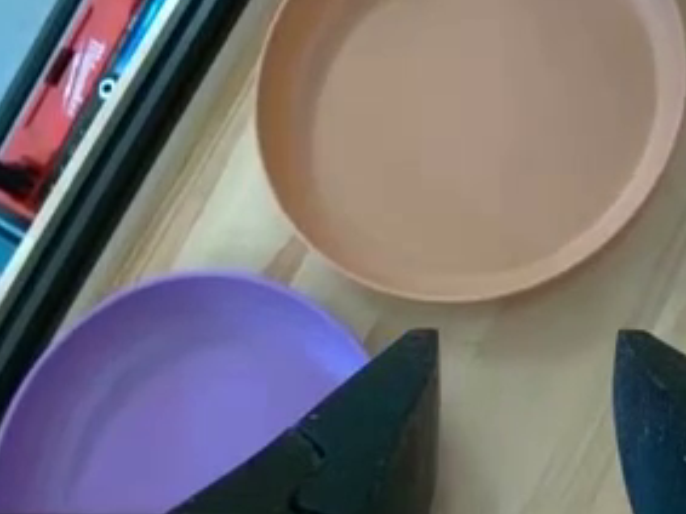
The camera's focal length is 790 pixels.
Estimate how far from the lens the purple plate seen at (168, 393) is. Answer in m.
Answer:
0.363m
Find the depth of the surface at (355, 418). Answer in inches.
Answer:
3.1in
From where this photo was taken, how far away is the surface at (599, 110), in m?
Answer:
0.317m
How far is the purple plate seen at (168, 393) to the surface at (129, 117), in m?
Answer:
0.130m
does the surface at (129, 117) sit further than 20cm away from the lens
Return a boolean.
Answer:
true
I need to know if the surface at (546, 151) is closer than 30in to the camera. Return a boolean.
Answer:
true
